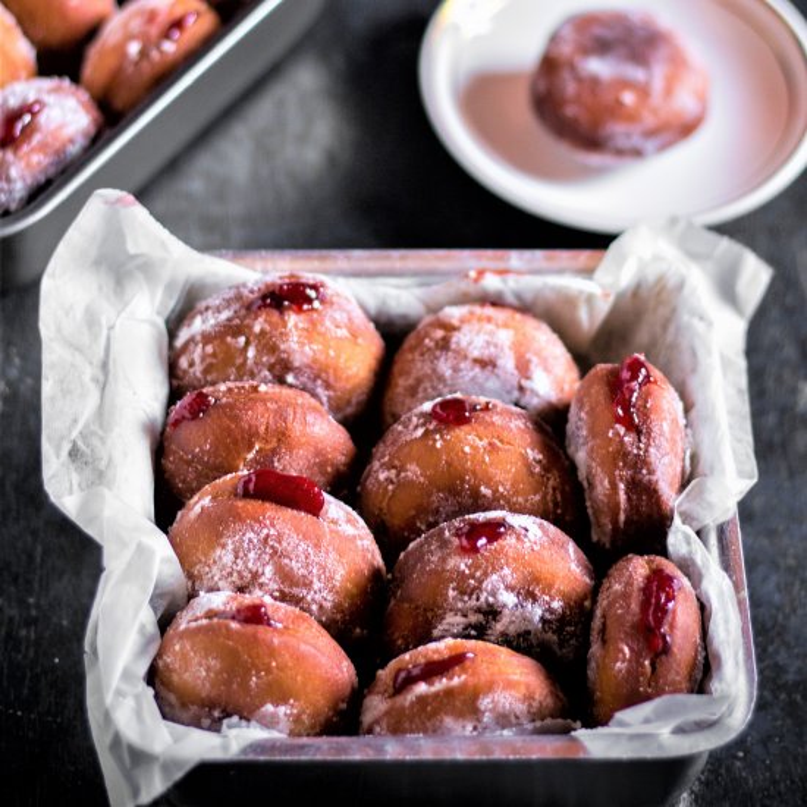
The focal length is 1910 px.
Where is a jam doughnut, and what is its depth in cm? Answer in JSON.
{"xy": [282, 548], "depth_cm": 66.8}
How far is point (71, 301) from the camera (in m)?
0.764
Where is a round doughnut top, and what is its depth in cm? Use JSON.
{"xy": [464, 470], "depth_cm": 70.2}
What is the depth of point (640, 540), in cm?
70.1
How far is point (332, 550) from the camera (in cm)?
67.2
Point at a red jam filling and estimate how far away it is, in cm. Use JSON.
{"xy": [282, 490], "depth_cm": 68.1}
